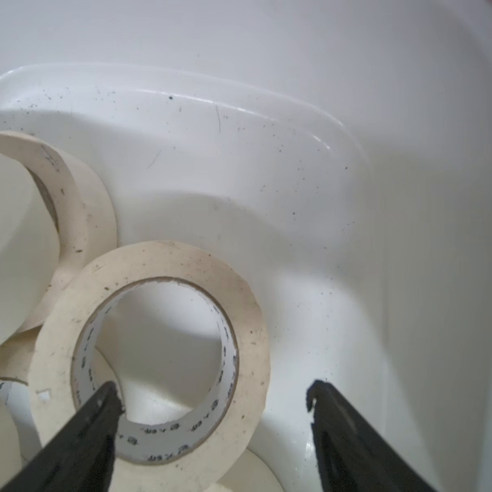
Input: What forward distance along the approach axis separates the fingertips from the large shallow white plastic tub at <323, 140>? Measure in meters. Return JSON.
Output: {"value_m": 0.125}
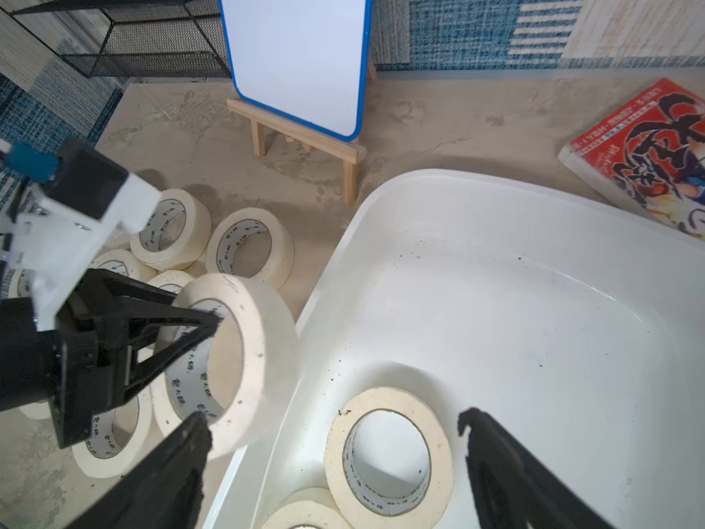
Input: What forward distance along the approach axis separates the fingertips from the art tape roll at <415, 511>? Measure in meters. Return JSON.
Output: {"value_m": 0.081}
